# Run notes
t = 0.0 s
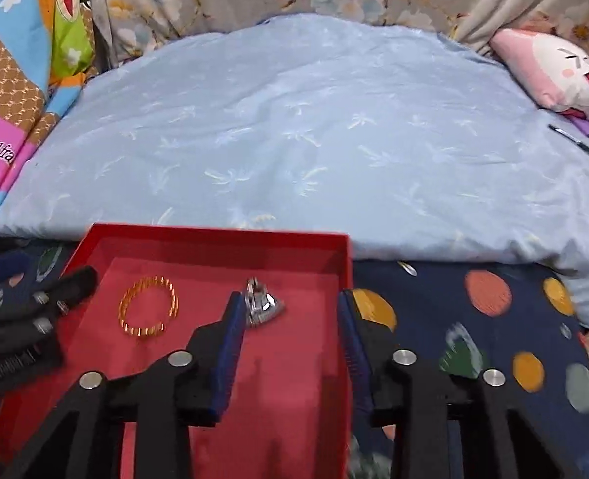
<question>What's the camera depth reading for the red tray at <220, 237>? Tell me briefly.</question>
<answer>Approximately 24.4cm.</answer>
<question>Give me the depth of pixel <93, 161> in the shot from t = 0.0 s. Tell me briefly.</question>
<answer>Estimated at 35.1cm.</answer>
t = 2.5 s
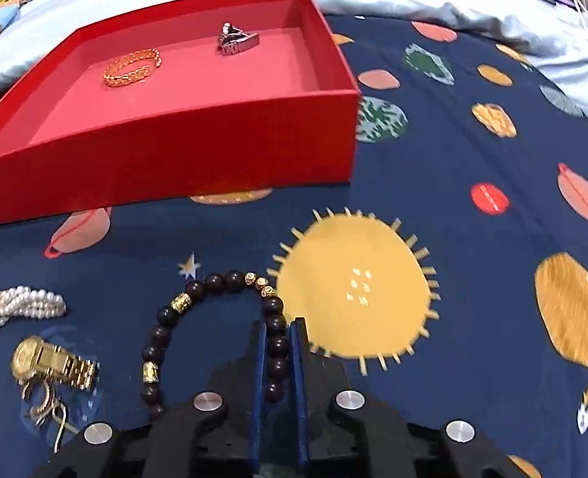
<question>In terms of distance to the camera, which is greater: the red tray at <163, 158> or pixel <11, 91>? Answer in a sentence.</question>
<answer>Pixel <11, 91> lies farther out.</answer>
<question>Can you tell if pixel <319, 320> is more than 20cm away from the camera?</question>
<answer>no</answer>
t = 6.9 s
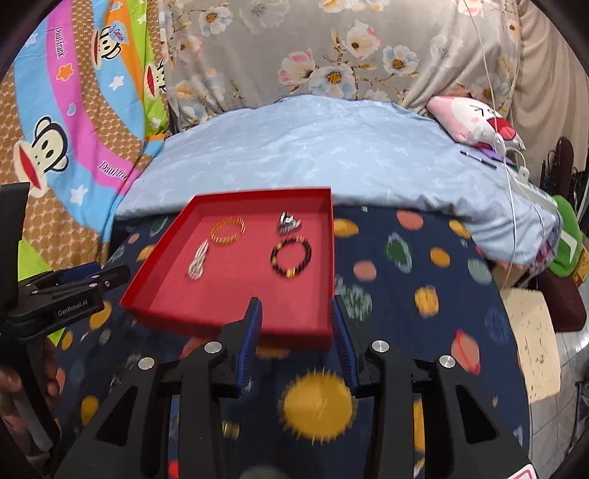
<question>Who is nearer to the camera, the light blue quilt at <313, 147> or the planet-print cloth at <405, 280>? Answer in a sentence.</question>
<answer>The nearer one is the planet-print cloth.</answer>
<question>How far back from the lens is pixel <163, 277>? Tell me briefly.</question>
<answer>Depth: 29.2cm.</answer>
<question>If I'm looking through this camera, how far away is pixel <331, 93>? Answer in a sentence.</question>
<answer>The camera is 89.4cm from pixel <331, 93>.</answer>
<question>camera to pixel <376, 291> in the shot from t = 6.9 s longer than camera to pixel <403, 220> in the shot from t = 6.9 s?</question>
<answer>no</answer>
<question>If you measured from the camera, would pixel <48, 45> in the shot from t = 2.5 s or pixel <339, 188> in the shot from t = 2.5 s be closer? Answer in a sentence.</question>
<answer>Pixel <339, 188> in the shot from t = 2.5 s is nearer the lens.</answer>
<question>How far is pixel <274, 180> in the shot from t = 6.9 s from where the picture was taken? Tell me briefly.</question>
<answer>Close to 41.4cm.</answer>
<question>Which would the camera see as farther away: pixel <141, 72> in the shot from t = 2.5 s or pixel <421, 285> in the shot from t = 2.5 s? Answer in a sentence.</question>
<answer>It would be pixel <141, 72> in the shot from t = 2.5 s.</answer>
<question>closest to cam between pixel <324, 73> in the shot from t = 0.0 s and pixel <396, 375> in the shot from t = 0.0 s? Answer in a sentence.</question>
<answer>Pretty sure it's pixel <396, 375> in the shot from t = 0.0 s.</answer>
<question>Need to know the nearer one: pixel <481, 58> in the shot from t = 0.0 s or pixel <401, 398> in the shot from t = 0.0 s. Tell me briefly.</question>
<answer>Going with pixel <401, 398> in the shot from t = 0.0 s.</answer>
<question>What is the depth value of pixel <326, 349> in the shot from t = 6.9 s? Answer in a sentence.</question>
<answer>That's 20.1cm.</answer>
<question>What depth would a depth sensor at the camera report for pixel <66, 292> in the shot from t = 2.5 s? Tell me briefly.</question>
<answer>14.2cm from the camera.</answer>
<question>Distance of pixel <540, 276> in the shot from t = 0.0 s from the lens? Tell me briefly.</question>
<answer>Close to 24.3cm.</answer>
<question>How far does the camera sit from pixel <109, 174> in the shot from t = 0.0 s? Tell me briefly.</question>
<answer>32.8cm from the camera.</answer>
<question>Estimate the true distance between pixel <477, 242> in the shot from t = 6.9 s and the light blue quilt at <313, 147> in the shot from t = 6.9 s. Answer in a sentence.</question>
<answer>I get 43.7cm.</answer>
